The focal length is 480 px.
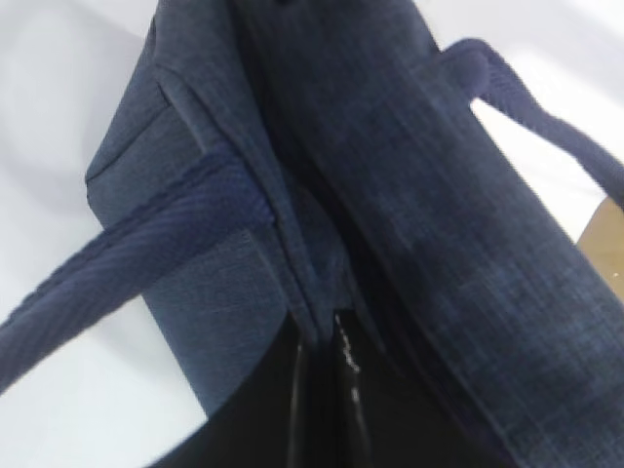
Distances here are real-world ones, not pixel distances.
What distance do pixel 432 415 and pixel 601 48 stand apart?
410 mm

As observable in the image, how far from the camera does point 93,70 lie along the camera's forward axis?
0.926 feet

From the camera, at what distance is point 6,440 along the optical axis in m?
0.250

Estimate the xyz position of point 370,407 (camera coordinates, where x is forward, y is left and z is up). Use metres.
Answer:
(0.078, -0.009, -0.031)

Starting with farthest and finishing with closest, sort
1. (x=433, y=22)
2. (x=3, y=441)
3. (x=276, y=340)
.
(x=433, y=22) → (x=3, y=441) → (x=276, y=340)

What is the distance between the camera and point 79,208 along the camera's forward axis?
0.890 ft

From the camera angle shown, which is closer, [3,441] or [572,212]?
[3,441]

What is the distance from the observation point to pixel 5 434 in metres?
0.251

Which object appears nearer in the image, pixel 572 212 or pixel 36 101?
pixel 36 101

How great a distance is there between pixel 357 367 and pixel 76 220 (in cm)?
22.9

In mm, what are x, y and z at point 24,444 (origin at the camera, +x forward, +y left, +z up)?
(253, 150, -118)

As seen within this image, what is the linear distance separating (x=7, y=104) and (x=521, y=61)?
0.345m

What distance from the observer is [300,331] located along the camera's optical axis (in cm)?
10.0

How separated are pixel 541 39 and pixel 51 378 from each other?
0.403m

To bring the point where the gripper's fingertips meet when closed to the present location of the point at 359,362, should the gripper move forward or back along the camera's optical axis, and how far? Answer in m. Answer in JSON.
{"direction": "back", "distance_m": 0.028}

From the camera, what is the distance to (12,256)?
26.0 centimetres

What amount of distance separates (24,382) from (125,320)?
5.7cm

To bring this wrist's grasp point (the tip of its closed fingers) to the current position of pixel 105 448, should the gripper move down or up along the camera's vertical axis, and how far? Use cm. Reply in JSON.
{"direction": "down", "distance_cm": 9.0}

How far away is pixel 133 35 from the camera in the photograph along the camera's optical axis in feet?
0.953

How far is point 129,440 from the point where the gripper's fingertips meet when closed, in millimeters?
199

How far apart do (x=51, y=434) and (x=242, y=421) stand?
0.239 m

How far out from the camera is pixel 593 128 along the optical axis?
376 mm

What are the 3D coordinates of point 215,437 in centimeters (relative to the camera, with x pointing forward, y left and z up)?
(6.8, 1.4, -3.1)

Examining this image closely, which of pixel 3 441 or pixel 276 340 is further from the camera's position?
pixel 3 441

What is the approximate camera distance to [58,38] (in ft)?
0.916

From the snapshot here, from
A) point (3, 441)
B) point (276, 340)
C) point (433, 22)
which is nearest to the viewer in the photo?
point (276, 340)

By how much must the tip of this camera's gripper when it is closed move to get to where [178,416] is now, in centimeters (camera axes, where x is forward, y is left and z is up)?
(15.4, 7.8, -7.7)
